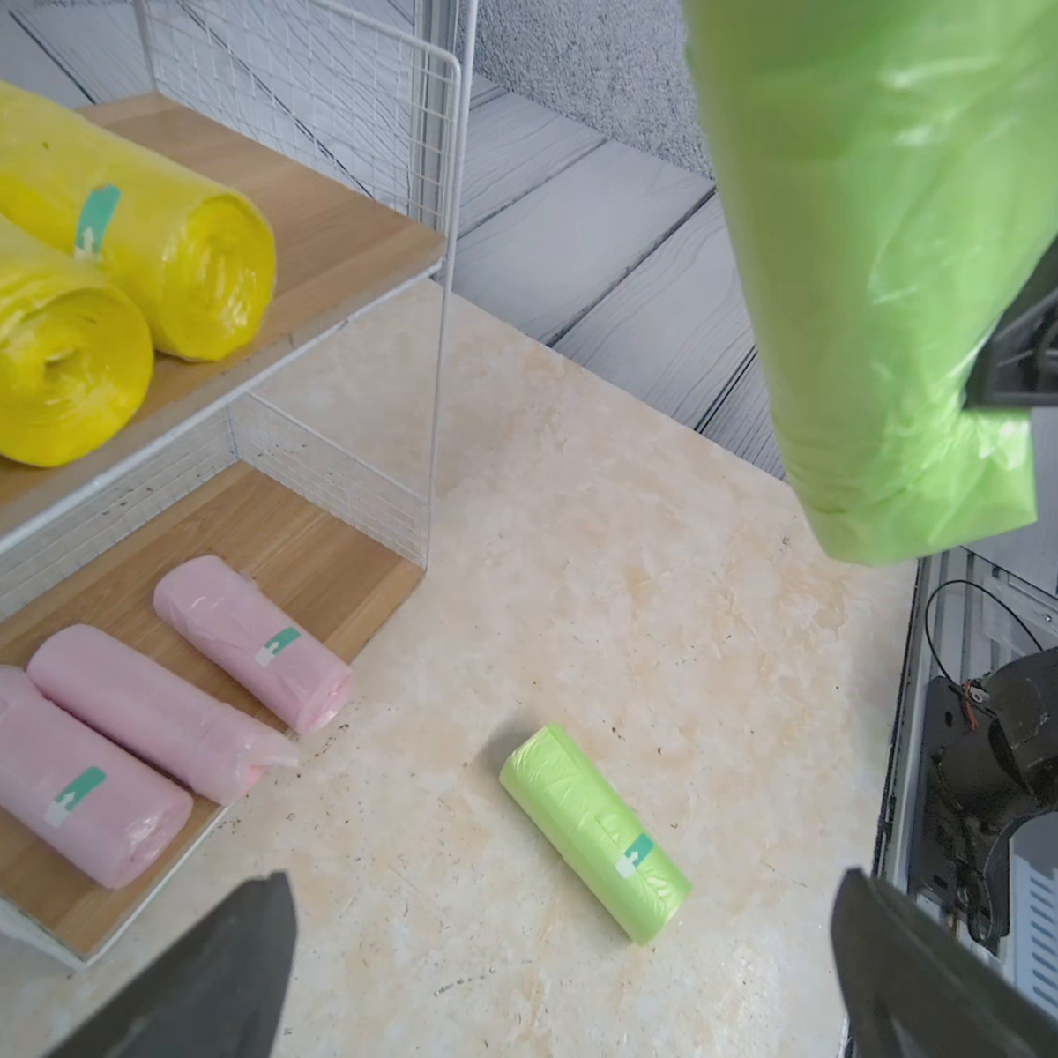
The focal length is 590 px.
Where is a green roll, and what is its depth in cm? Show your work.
Pixel: (592, 828)
Edge pixels: (565, 860), (629, 806)
Apparent size = √((629 − 565)² + (860 − 806)²) = 84 px
Actual size ≈ 4.9 cm
Depth = focal length × actual size / apparent size = 590 × 4.9 / 84 = 34.4 cm
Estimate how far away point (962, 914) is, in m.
0.412
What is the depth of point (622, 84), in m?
0.582
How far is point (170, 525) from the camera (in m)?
0.444
